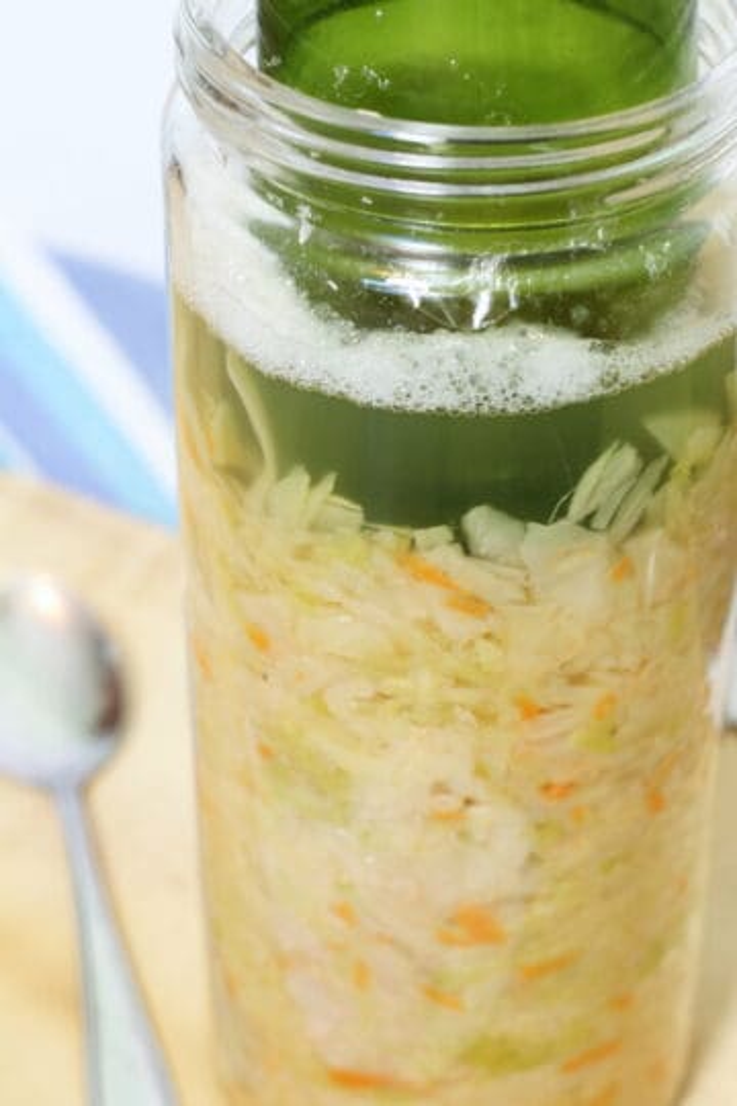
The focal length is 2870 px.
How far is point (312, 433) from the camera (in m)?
0.45
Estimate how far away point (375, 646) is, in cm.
46.0
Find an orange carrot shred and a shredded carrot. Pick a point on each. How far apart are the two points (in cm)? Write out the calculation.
Orange carrot shred: at (471, 928), depth ≈ 49.4 cm
Shredded carrot: at (361, 1080), depth ≈ 52.3 cm
Gap across the image ≈ 3.7 cm
Depth gap = 52.3 - 49.4 = 2.9 cm
Straight-line distance = √(gap across the image² + depth gap²) = √(3.7² + 2.9²) = 4.7 cm
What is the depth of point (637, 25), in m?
0.44
